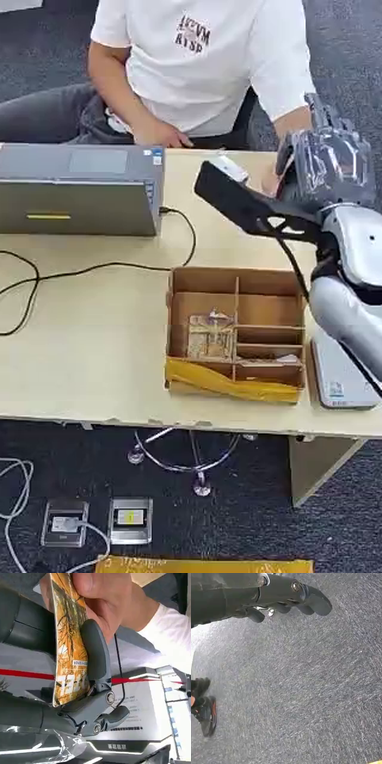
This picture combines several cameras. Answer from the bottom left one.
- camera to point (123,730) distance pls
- 6.22 m
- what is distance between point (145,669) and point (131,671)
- 0.48 m
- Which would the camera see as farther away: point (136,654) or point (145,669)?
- Point (145,669)
